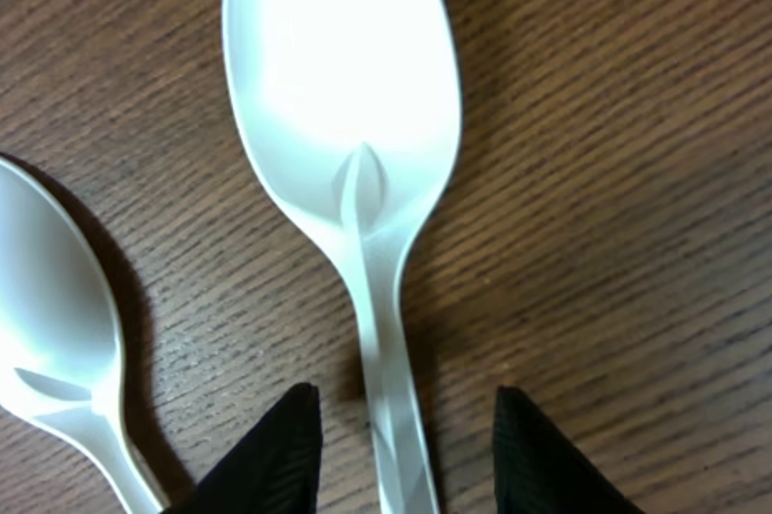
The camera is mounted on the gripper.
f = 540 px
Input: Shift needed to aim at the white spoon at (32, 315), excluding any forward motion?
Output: Left: 7.4 cm, then up: 0.9 cm.
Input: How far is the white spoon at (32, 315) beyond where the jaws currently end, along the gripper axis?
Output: 1.5 cm.
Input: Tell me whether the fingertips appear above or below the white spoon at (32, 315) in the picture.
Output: Below.
